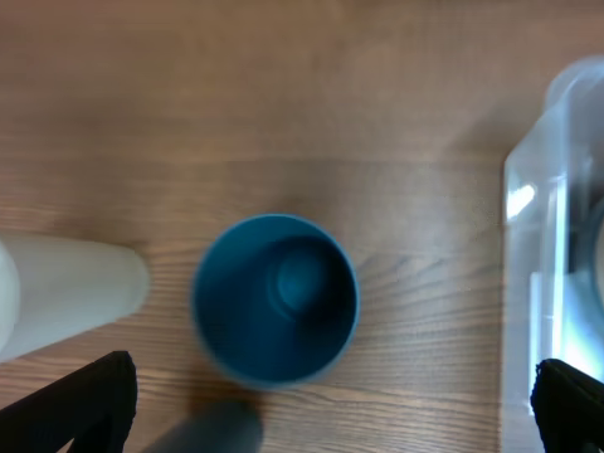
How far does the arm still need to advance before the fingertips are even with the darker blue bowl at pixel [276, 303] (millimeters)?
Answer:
225 millimeters
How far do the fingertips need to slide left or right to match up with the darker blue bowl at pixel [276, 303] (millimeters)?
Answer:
left: 54 millimeters
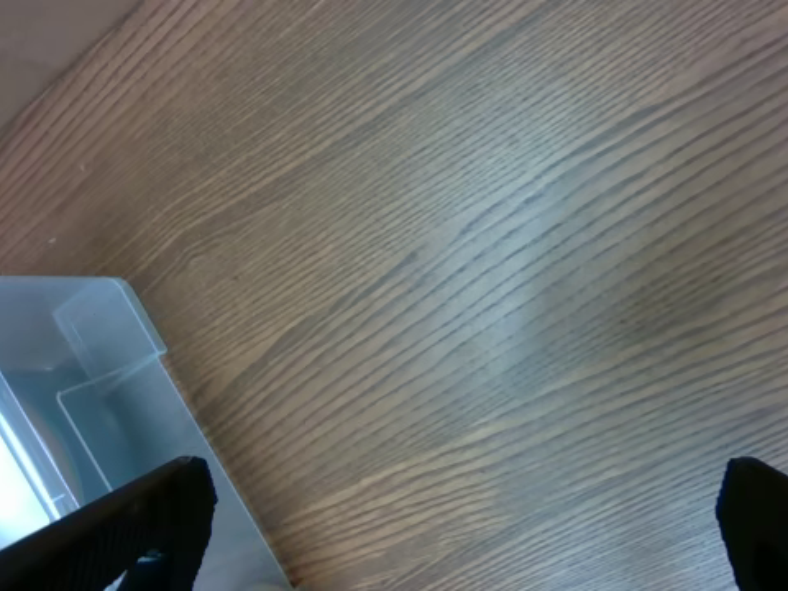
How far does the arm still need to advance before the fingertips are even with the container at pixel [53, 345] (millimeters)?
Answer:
233 millimeters
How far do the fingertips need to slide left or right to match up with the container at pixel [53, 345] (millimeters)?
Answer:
left: 273 millimeters
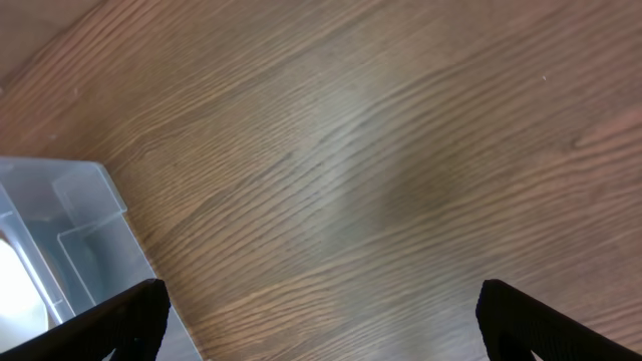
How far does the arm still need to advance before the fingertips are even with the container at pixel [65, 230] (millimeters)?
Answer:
222 millimeters
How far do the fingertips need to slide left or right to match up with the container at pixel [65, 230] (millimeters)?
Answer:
left: 276 millimeters
